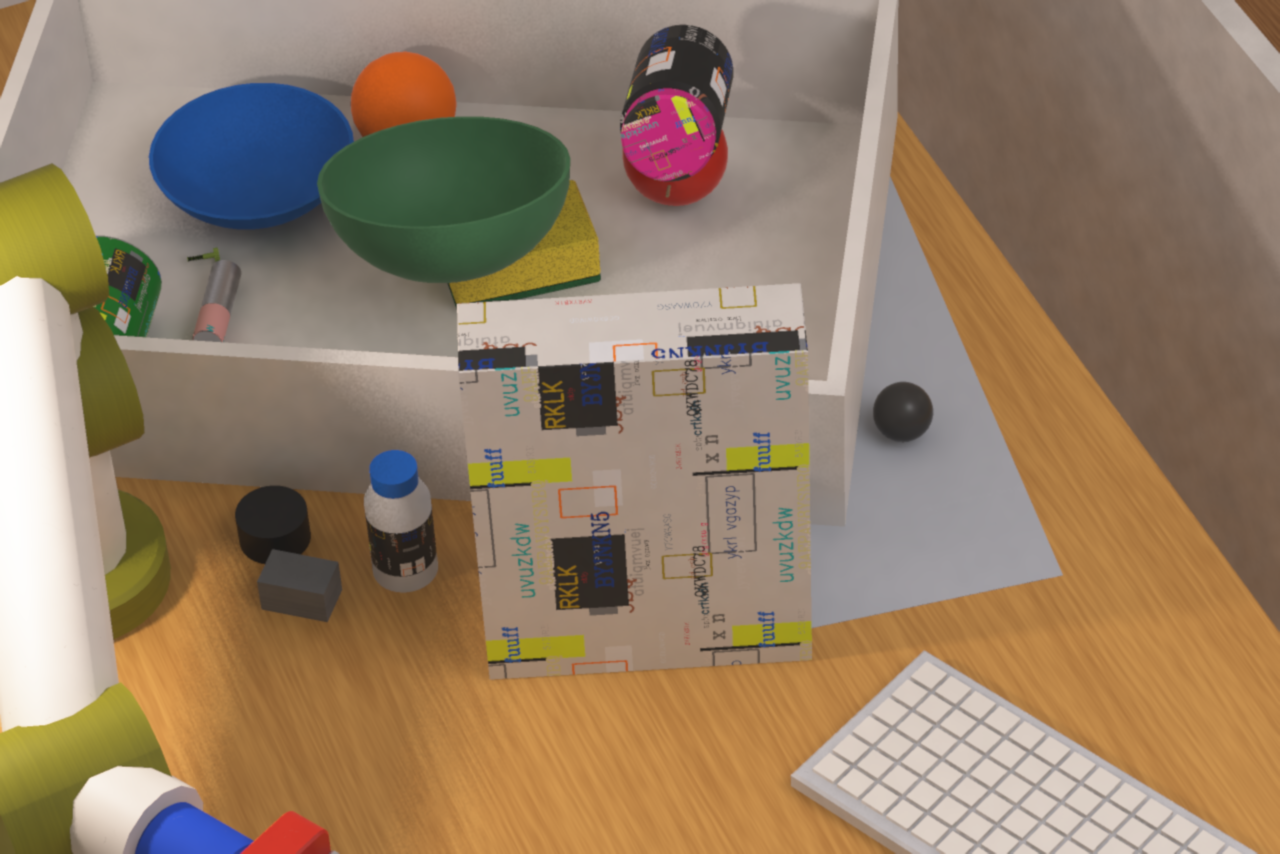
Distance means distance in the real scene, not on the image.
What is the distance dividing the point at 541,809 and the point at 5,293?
0.448 m

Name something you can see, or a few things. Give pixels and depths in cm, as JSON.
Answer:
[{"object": "bottle", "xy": [400, 523], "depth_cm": 248.9}, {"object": "battery", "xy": [217, 302], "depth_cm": 269.6}]

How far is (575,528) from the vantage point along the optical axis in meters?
2.384

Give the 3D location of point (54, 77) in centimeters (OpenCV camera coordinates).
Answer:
(-41.3, -24.6, 279.2)

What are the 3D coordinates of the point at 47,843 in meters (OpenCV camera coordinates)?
(-0.328, 0.231, 2.195)

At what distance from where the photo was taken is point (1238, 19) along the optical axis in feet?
8.895

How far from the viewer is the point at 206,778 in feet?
7.986

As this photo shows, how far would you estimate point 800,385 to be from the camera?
2306 mm

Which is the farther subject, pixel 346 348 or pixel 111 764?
pixel 346 348

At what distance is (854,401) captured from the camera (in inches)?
101.32

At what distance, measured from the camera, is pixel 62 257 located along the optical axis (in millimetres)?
2341

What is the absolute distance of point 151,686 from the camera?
8.163 feet

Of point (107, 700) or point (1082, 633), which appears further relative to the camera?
point (1082, 633)

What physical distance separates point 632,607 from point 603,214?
1.393 ft

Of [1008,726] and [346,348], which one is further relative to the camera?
[346,348]

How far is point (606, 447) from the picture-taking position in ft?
7.662

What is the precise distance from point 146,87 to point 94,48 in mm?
48

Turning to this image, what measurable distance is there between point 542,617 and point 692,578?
9.7 centimetres
